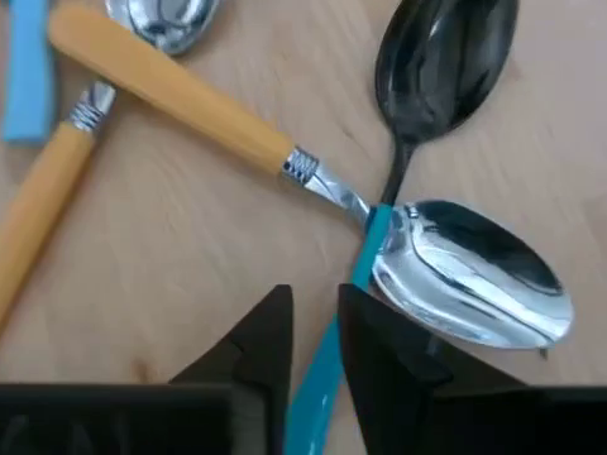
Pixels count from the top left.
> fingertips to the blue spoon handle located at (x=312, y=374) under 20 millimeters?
No
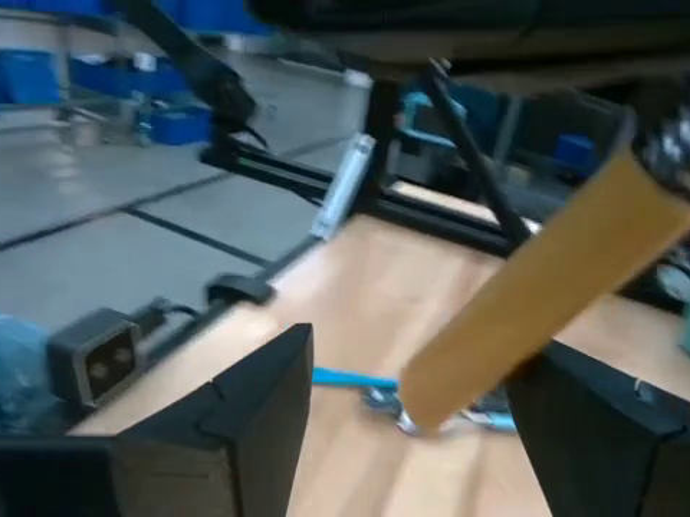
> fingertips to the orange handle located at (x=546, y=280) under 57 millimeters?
Yes
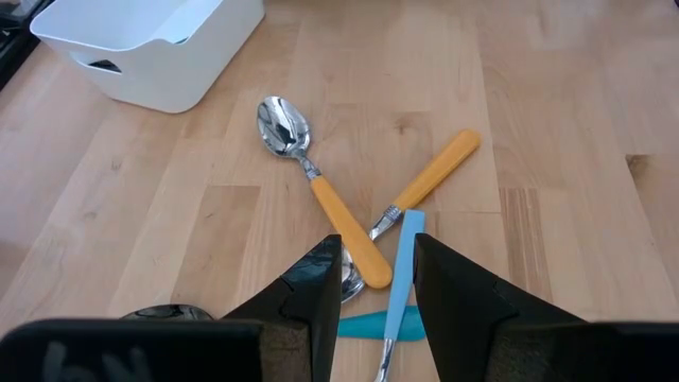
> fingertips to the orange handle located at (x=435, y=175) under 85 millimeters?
No
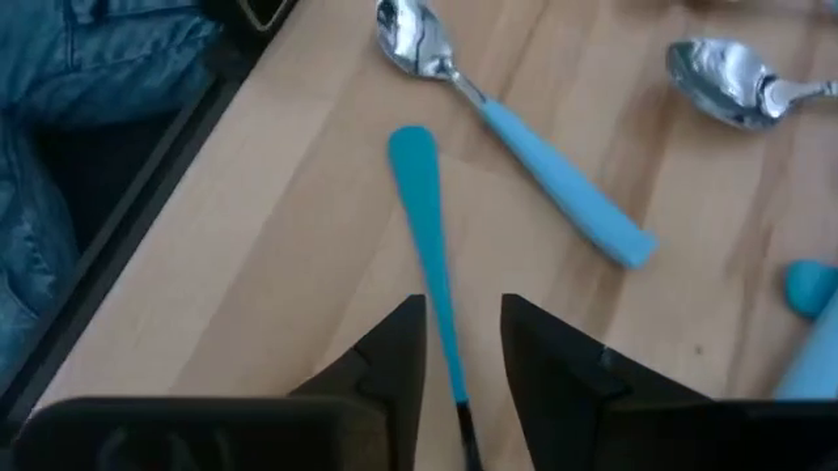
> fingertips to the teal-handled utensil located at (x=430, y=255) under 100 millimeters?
Yes
